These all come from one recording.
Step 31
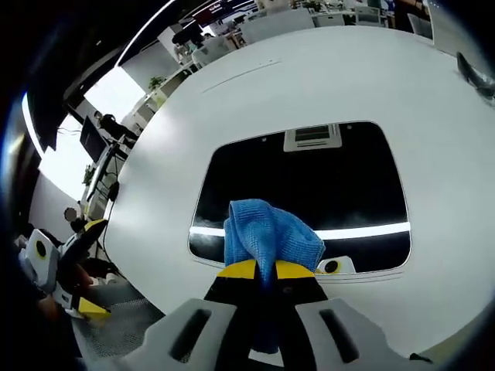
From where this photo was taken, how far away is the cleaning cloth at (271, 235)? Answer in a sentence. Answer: The cleaning cloth at (271, 235) sits about 10.5 centimeters away.
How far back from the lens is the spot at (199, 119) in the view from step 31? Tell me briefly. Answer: 35.4 centimeters.
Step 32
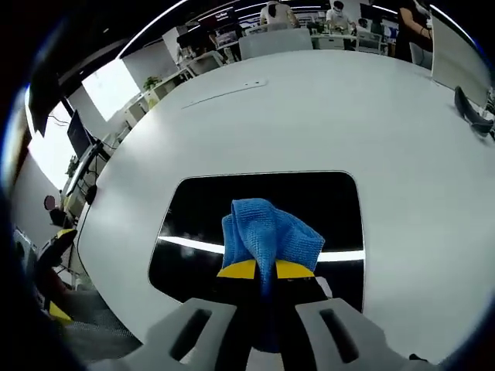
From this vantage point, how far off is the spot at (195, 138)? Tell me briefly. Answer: 30.3 centimeters.
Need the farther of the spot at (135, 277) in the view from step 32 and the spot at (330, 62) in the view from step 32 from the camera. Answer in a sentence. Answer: The spot at (330, 62) in the view from step 32 is deeper.
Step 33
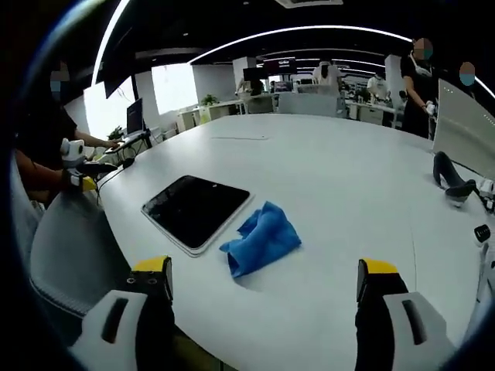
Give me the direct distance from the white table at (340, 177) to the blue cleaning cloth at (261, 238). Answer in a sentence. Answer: It's about 24.9 centimeters.
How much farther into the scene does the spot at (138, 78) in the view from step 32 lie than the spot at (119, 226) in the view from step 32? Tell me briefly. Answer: Just about 289.1 centimeters.
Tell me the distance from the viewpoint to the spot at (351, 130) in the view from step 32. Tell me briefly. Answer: 19.6 centimeters from the camera.
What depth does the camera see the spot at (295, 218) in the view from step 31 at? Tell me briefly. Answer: Close to 11.8 centimeters.
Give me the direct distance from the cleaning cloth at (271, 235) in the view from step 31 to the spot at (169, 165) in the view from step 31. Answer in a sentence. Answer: That's roughly 29.3 centimeters.
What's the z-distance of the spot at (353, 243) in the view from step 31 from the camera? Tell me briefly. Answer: Approximately 10.8 centimeters.
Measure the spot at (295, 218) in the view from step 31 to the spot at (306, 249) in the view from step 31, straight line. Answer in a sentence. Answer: It's about 2.5 centimeters.
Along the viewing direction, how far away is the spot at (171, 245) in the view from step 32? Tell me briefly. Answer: Roughly 16.7 centimeters.
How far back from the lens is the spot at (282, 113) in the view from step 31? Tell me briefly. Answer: 22.5 centimeters.
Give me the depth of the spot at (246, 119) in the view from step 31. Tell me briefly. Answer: Approximately 25.9 centimeters.
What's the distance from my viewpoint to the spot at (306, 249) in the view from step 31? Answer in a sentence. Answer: The depth is 10.3 centimeters.
